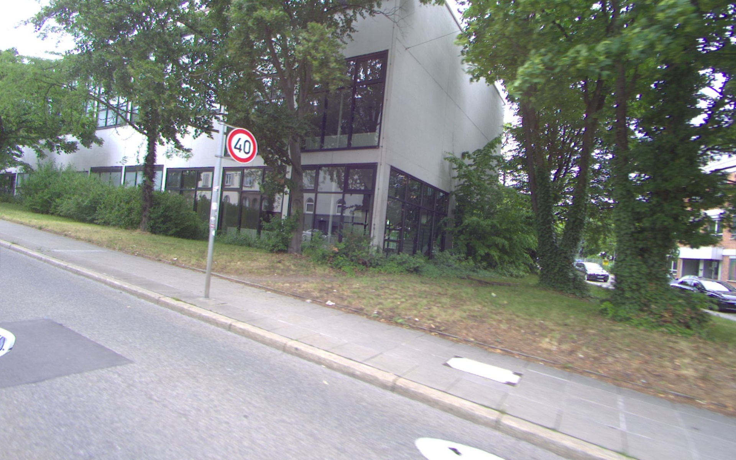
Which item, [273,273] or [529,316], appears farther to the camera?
[273,273]

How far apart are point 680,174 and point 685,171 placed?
3.2 inches

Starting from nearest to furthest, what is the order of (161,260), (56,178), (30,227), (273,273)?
(273,273), (161,260), (30,227), (56,178)

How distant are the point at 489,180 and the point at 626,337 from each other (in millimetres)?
16032

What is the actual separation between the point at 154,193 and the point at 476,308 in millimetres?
14965

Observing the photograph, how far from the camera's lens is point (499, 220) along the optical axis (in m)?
18.1

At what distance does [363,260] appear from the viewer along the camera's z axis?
11113mm

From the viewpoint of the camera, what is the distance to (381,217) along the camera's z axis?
545 inches

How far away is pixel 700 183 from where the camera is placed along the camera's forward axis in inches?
260

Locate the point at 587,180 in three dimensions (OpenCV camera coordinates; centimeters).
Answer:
(675, -179, 1172)

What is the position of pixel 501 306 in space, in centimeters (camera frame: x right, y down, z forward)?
(273, 133, 786)

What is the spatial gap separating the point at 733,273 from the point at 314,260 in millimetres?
41045

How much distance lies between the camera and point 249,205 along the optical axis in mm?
26100

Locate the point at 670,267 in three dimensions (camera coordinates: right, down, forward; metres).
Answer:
(5.87, 0.51, 7.38)

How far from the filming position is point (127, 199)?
1628cm

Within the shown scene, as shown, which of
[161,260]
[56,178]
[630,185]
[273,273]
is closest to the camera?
[630,185]

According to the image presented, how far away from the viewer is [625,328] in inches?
272

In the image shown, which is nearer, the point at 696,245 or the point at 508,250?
the point at 696,245

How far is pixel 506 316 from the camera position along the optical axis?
22.1 feet

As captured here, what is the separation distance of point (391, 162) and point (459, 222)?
6.70 m

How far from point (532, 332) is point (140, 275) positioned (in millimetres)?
7646

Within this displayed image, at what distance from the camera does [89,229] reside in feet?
49.3

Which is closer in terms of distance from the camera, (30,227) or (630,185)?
(630,185)
